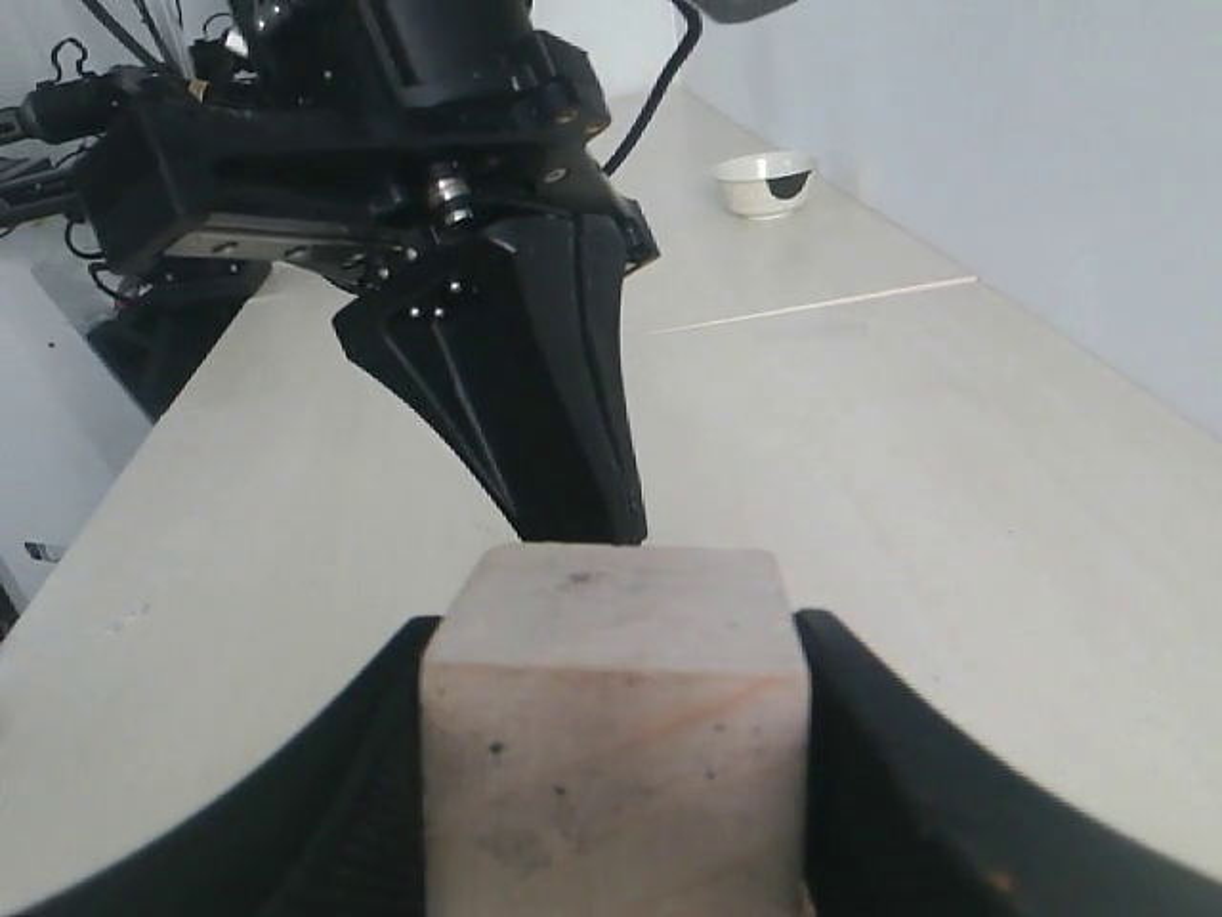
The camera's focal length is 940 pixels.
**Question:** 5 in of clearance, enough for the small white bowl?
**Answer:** yes

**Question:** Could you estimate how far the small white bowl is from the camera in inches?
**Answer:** 41.4 in

